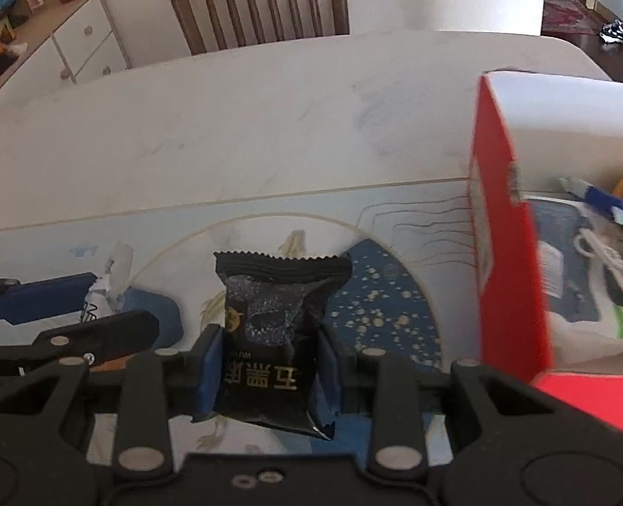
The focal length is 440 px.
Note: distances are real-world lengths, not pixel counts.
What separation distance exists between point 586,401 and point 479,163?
19.3cm

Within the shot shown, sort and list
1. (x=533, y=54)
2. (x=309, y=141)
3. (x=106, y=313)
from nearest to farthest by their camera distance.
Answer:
1. (x=106, y=313)
2. (x=309, y=141)
3. (x=533, y=54)

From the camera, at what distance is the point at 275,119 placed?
44.4 cm

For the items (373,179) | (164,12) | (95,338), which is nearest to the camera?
(95,338)

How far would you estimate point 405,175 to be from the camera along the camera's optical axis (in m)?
0.37

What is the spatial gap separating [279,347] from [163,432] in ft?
0.23

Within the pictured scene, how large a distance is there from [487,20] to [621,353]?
1.21 metres

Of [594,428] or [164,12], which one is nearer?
[594,428]

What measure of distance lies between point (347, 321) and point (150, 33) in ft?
4.00

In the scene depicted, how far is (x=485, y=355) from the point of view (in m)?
0.25

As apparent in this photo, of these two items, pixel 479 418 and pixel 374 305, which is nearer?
pixel 479 418

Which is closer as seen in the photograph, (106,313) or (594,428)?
(594,428)

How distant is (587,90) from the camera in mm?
253

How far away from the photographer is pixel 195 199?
0.39m

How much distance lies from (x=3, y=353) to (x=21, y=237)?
0.35 metres

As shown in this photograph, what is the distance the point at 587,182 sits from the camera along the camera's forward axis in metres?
0.31

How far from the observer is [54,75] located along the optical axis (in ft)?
2.71

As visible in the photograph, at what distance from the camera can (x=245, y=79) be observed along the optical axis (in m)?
0.51

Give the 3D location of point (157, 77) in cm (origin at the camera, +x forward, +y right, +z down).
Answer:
(55.3, -21.5, -24.8)

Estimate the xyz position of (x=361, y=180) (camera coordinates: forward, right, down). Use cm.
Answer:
(37.3, 4.4, -6.2)

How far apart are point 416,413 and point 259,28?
1222 millimetres

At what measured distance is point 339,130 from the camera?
0.42m

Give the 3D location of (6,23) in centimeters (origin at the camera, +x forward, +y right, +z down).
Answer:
(80.8, -78.9, -59.6)
